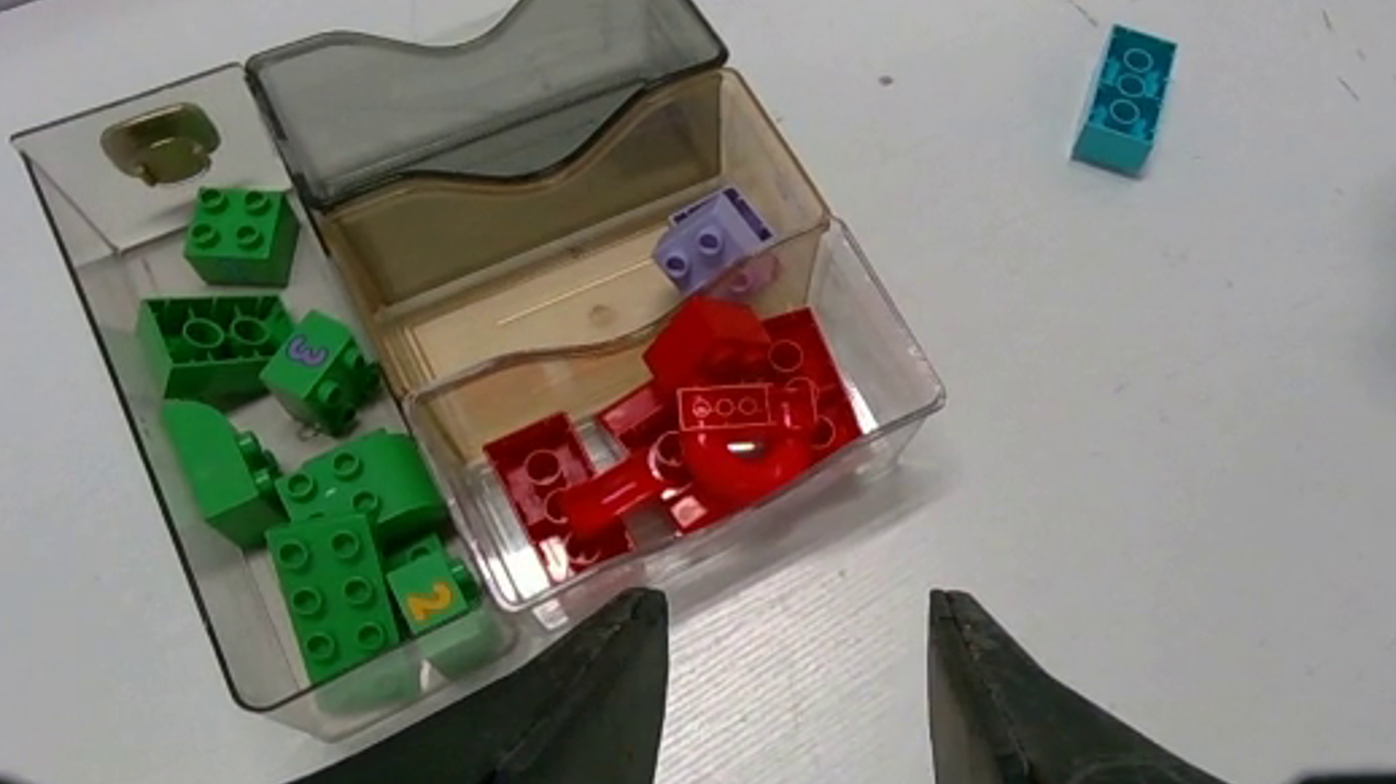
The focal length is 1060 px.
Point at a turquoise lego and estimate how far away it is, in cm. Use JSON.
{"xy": [1125, 109], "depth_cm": 47.1}
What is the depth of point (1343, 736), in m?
0.391
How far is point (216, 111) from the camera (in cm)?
39.1
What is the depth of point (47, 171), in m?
0.372
